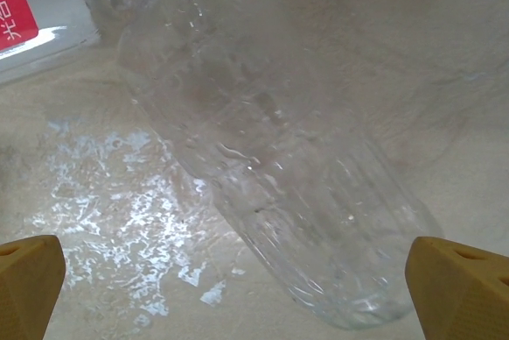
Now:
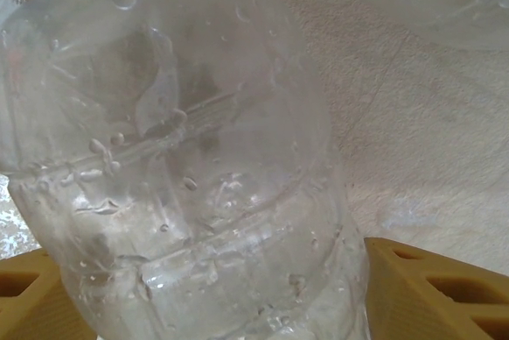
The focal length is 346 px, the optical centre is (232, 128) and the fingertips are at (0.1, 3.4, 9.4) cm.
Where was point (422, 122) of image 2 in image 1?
[352, 75]
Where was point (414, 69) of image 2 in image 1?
[341, 38]
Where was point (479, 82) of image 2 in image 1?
[390, 46]
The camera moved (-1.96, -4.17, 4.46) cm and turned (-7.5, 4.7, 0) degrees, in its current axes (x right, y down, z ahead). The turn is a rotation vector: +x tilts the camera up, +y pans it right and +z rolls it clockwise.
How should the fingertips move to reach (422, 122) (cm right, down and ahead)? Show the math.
Match in image 1: (352, 75)
Lens distortion: small
With the camera's turn undone = (352, 75) rotated by (7.5, -4.7, 0) degrees = (324, 29)
Parallax in x = 324 - 422 = -98 px
Pixels from centre = 324 - 232 = 92 px
Depth = (focal length * move right - pixels from centre * move ahead) / parallax = (346 * (-1.96) - 92 * 4.46) / (-98) = (-678.16 - 410.32) / (-98) = -1088.48 / (-98) = 11.1 cm
Right of the camera = (x - centre x) * depth / focal length = (422 - 232) * 11.1 / 346 = 6.1 cm
Down from the camera = (y - centre y) * depth / focal length = (122 - 128) * 11.1 / 346 = -0.2 cm
From the fingertips = (right, down, depth) - fingertips = (6.1, -0.2, 11.1) - (0.1, 3.4, 9.4) = (6.0, -3.6, 1.7) cm
Between the fingers? no
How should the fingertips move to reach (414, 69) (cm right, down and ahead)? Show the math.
Match in image 1: (341, 38)
Lens distortion: small
With the camera's turn undone = (341, 38) rotated by (7.5, -4.7, 0) degrees = (315, -10)
Parallax in x = 315 - 414 = -99 px
Pixels from centre = 315 - 232 = 83 px
Depth = (focal length * move right - pixels from centre * move ahead) / parallax = (346 * (-1.96) - 83 * 4.46) / (-99) = (-678.16 - 370.18) / (-99) = -1048.34 / (-99) = 10.6 cm
Right of the camera = (x - centre x) * depth / focal length = (414 - 232) * 10.6 / 346 = 5.6 cm
Down from the camera = (y - centre y) * depth / focal length = (69 - 128) * 10.6 / 346 = -1.8 cm
From the fingertips = (right, down, depth) - fingertips = (5.6, -1.8, 10.6) - (0.1, 3.4, 9.4) = (5.5, -5.2, 1.2) cm
Between the fingers? no
